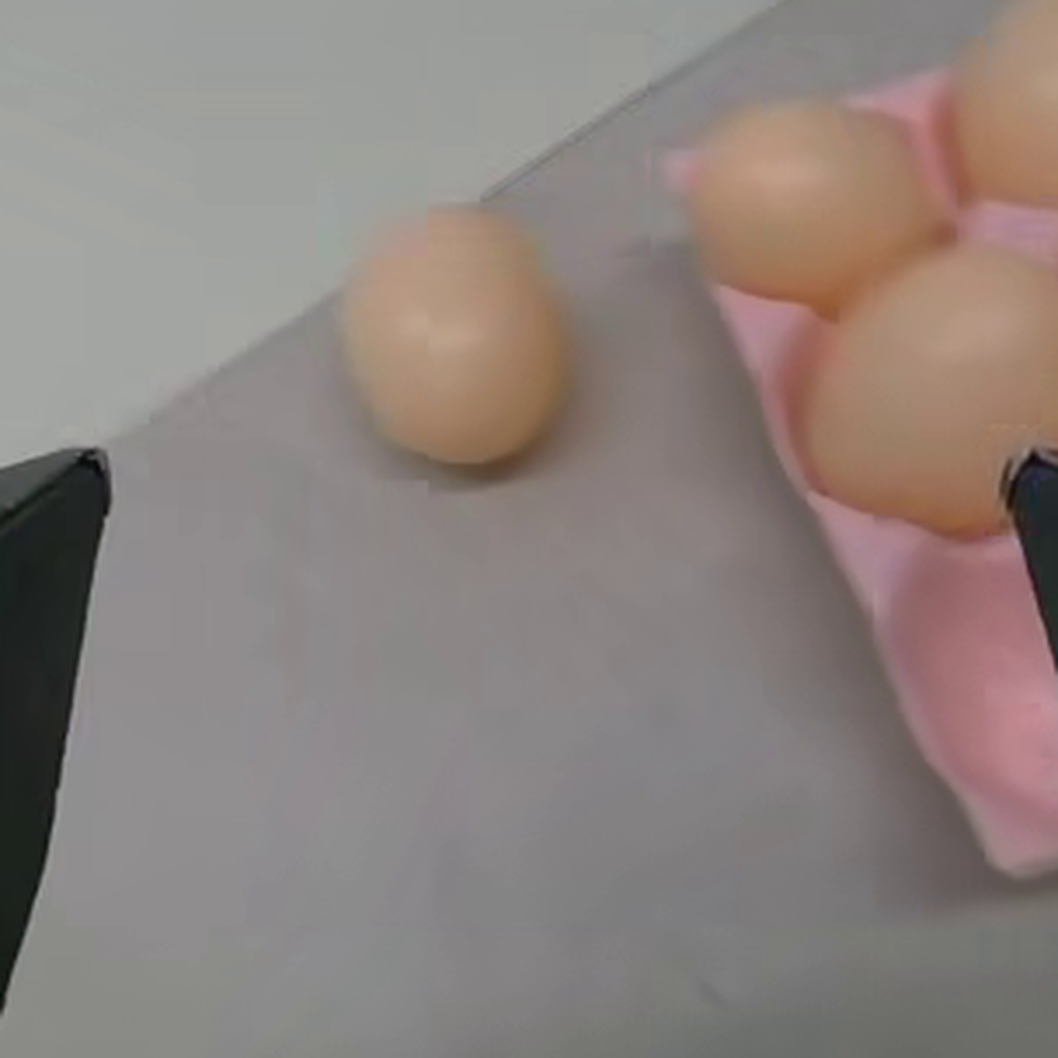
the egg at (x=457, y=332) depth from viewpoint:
22.7 centimeters
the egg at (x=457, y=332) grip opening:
3.7 centimeters
